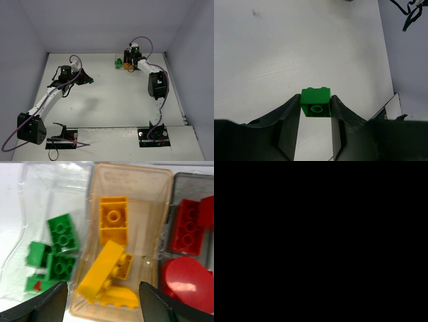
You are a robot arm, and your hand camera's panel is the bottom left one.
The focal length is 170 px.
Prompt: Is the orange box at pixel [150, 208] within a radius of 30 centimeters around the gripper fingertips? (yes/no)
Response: yes

